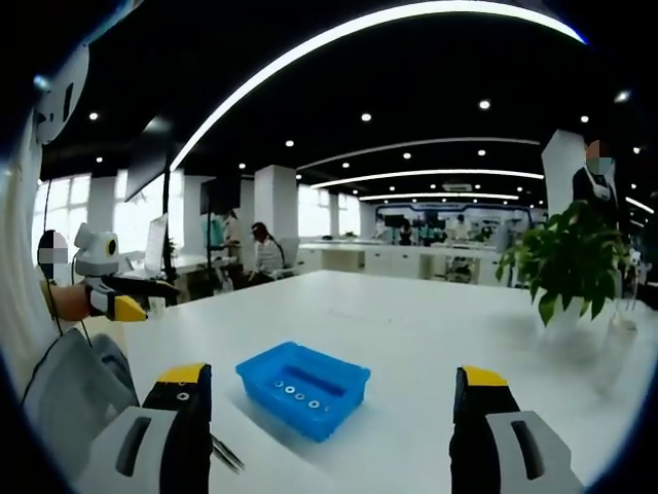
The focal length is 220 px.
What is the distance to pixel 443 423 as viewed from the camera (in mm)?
206

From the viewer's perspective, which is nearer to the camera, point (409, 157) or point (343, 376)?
point (343, 376)

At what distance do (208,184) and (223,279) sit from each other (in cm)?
115.1

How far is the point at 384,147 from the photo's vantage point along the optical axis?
3478mm

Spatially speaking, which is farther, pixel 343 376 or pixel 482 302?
pixel 482 302

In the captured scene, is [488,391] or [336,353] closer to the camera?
[488,391]

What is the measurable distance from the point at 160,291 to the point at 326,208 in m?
5.50

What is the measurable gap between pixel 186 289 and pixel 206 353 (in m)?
2.60

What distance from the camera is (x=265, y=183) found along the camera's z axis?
4.18 m

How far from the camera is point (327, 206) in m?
5.57

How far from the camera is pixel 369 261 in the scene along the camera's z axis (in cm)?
299.9

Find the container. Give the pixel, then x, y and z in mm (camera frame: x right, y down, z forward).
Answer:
(299, 420), at (-39, 187, 210)

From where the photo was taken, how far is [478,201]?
4.52 metres

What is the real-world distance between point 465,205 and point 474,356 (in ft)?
18.66

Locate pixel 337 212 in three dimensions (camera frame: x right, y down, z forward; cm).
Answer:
(15.1, -133.0, 548.0)

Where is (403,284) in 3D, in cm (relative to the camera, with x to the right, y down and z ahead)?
(34.1, 9.7, 99.3)

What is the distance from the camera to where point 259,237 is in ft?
7.57

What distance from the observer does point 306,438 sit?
0.21 m

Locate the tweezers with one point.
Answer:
[228,455]

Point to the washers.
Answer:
(289,389)
